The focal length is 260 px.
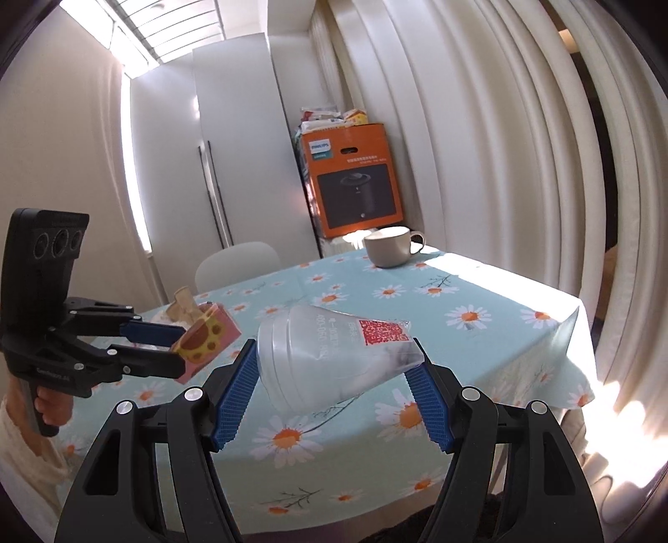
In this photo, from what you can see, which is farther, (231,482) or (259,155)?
(259,155)

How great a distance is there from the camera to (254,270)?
108.3 cm

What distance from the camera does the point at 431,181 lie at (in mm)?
1003

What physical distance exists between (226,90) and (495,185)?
58.99 inches

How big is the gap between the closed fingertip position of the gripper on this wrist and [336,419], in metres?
0.103

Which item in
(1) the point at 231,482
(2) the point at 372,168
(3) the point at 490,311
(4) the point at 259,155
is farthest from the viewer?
(4) the point at 259,155

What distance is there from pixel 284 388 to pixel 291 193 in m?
1.425

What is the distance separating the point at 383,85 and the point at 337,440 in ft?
4.814

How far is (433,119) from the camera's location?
794 mm

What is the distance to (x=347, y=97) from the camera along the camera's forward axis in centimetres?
137.8

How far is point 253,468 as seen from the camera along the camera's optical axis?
0.163 metres

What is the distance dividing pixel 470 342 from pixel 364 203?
1.092 m

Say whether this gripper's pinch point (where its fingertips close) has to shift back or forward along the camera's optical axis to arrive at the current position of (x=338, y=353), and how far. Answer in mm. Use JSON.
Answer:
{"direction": "back", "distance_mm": 29}

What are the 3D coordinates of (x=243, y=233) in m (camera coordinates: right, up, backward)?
(-0.481, 0.261, -1.400)

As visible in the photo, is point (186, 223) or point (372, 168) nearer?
point (372, 168)

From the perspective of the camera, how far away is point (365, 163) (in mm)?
1175

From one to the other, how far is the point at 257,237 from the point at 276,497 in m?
1.381

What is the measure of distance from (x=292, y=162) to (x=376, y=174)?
0.498 metres

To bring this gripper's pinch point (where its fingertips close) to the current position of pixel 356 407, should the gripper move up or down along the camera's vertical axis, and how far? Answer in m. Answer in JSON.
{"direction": "down", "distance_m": 0.074}

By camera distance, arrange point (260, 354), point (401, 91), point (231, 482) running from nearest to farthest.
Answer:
point (260, 354), point (231, 482), point (401, 91)

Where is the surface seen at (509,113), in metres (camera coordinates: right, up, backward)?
(0.508, 0.462, -0.470)

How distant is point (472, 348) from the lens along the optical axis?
0.229 metres

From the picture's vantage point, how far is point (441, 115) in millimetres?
749

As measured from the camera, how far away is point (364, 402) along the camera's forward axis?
0.205 metres

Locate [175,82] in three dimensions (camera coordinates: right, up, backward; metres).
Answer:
(-0.971, 1.258, -1.056)

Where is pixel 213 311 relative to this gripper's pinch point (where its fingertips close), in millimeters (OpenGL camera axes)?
(-83, 13, -41)

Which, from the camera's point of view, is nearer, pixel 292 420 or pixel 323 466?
pixel 323 466
